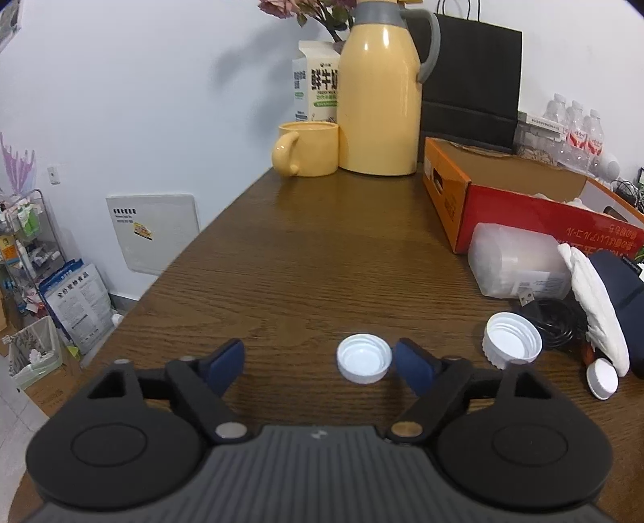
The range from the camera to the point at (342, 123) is 43.1 centimeters.
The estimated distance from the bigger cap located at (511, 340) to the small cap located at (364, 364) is 9.4 centimeters.
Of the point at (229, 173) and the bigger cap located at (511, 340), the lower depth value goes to the bigger cap located at (511, 340).
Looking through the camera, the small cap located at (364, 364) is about 15.3 centimeters away.
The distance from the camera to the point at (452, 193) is 26.4 centimeters.
